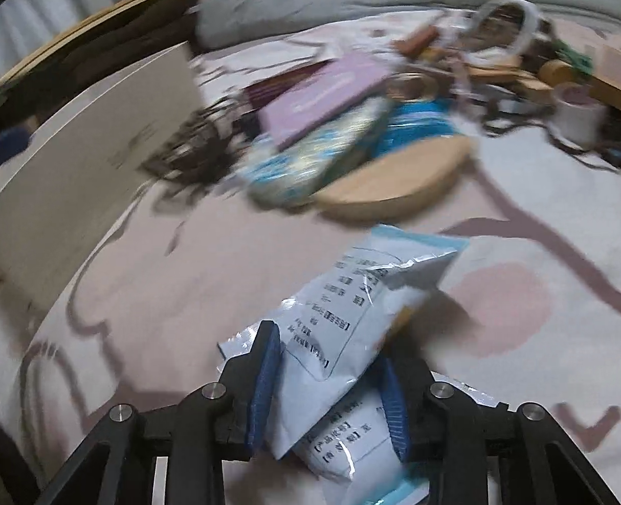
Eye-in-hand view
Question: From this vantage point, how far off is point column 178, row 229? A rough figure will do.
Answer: 213 millimeters

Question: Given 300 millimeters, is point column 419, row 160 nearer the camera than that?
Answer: Yep

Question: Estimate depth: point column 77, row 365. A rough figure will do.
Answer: 156 millimeters

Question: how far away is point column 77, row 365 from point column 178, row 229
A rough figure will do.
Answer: 121 millimeters

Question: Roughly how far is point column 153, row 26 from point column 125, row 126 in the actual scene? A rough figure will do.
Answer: 680 millimeters

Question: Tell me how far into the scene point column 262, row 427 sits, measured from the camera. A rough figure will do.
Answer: 75 millimeters

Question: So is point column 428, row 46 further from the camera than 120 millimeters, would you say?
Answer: Yep

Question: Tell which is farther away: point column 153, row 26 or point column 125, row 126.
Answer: Point column 153, row 26

